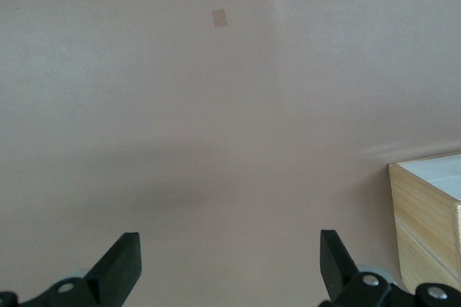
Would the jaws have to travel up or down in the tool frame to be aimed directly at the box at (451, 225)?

For pointing at the box at (451, 225), the required vertical shift in the gripper frame is down.

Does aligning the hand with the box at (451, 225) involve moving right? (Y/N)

Y.

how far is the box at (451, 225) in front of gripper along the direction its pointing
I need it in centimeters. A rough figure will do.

The gripper's remaining advance to be level with the box at (451, 225) is 24 centimeters.

